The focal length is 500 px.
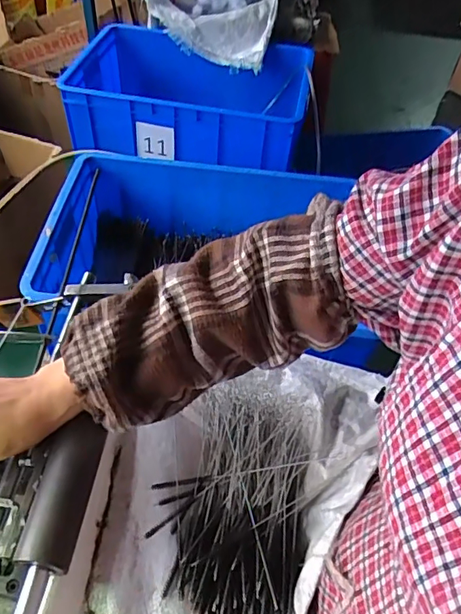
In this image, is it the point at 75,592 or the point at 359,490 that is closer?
the point at 75,592

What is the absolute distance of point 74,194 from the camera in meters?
0.941

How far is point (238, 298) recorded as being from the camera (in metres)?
0.421

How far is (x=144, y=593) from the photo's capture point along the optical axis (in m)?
0.450

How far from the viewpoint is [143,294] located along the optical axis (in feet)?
1.457

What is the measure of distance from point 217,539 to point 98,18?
74.35 inches

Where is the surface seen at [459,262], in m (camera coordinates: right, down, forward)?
(0.131, -0.025, 0.294)

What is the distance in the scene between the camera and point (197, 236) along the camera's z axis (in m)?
1.099

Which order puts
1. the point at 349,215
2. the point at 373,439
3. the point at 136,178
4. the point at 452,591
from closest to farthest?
the point at 452,591 → the point at 349,215 → the point at 373,439 → the point at 136,178

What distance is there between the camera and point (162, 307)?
1.393ft

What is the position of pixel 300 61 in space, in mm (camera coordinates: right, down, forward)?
(194, -689, 1424)

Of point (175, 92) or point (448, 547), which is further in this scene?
point (175, 92)

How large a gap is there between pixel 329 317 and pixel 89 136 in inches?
47.17

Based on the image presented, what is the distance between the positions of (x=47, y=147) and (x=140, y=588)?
1369mm

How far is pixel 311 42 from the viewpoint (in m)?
1.472

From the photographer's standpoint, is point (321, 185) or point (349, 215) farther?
point (321, 185)

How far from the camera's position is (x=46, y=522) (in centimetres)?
38.2

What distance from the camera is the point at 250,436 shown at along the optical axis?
0.540 meters

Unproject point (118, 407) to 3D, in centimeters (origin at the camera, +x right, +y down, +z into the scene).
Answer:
(-9.4, 8.4, 40.8)

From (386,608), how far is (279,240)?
288mm

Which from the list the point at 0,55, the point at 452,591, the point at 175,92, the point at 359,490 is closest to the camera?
the point at 452,591

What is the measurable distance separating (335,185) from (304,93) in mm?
386

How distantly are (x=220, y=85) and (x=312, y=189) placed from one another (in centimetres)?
48.9
